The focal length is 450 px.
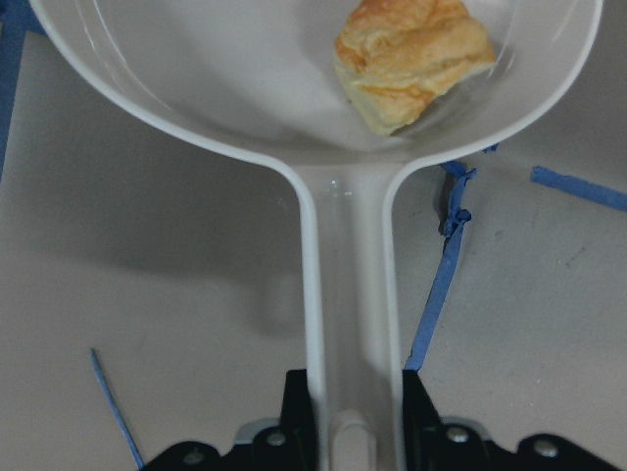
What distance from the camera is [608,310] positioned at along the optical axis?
0.275 metres

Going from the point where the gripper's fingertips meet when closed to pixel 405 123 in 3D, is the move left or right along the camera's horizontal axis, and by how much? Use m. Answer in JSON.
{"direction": "right", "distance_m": 0.024}

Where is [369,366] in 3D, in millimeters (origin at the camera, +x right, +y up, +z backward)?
(16, -40, -139)

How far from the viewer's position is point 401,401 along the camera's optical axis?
0.138 meters

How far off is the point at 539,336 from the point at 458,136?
157mm

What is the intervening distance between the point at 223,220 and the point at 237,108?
5.8 cm

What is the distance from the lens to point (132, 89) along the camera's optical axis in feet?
0.591

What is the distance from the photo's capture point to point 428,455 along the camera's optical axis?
0.372 ft

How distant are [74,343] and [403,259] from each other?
0.586 ft

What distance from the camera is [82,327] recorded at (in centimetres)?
23.4

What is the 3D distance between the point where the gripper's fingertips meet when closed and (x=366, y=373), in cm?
2.6

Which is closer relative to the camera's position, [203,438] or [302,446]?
[302,446]

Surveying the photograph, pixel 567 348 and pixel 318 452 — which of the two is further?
pixel 567 348

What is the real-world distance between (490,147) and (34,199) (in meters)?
0.233

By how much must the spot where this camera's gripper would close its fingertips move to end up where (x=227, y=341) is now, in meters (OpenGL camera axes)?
(-0.060, 0.001, -0.085)

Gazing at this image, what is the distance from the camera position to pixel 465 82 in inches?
7.94

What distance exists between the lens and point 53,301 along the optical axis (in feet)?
0.752

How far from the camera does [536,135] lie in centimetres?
24.7

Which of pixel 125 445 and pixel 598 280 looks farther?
pixel 598 280

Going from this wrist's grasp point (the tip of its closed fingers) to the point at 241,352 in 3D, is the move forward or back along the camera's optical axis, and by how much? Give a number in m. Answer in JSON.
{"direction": "forward", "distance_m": 0.088}

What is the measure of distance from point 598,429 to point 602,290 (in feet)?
0.309

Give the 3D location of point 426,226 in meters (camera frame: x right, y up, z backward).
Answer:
(0.060, 0.006, -0.248)

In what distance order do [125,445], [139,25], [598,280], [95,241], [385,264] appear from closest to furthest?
[385,264]
[139,25]
[95,241]
[125,445]
[598,280]

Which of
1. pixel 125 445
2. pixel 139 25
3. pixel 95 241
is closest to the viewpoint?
pixel 139 25

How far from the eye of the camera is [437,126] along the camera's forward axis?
0.651 ft

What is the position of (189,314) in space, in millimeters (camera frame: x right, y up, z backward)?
(-67, -41, -240)

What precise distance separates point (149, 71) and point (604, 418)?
332mm
